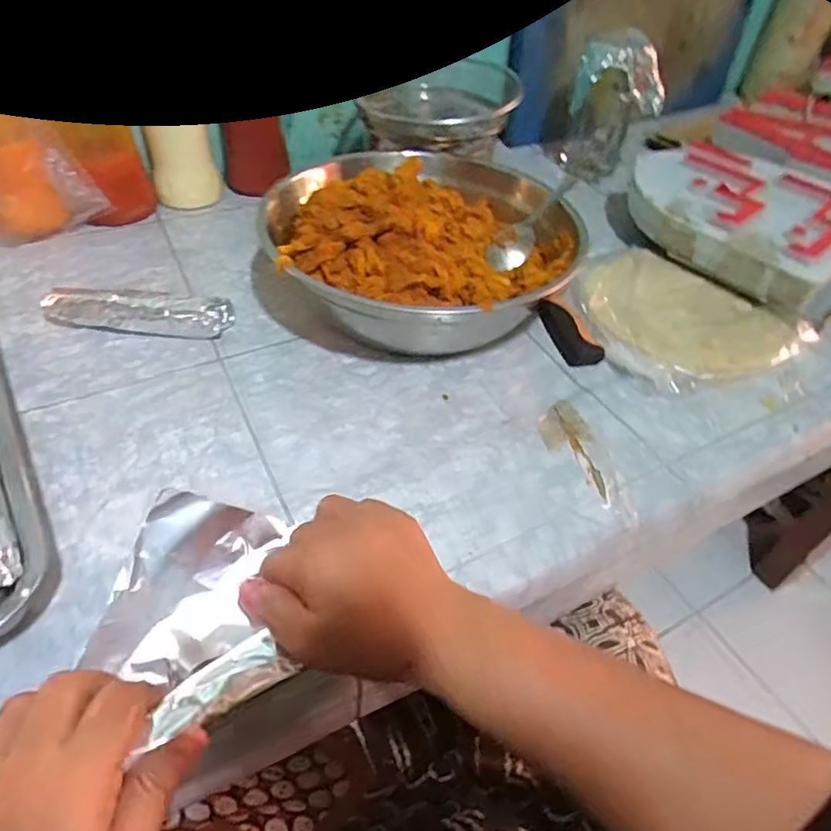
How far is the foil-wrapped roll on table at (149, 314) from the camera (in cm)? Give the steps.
Edge pixels: (40, 303), (235, 321)
Real size: about 17.2 cm
Apparent size = sqrt((235 - 40)^2 + (321 - 303)^2) = 196 px
Focal length: about 580 px
Depth = focal length * real size / apparent size = 580 * 17.2 / 196 = 50.9 cm
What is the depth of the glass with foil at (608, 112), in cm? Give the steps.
Edge pixels: (629, 28), (596, 180)
Real size: about 20.6 cm
Apparent size = sqrt((629 - 596)^2 + (180 - 28)^2) = 156 px
Depth = focal length * real size / apparent size = 580 * 20.6 / 156 = 76.6 cm
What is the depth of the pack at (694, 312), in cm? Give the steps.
Edge pixels: (578, 273), (778, 365)
Real size: about 21.3 cm
Apparent size = sqrt((778 - 578)^2 + (365 - 273)^2) = 220 px
Depth = focal length * real size / apparent size = 580 * 21.3 / 220 = 56.2 cm
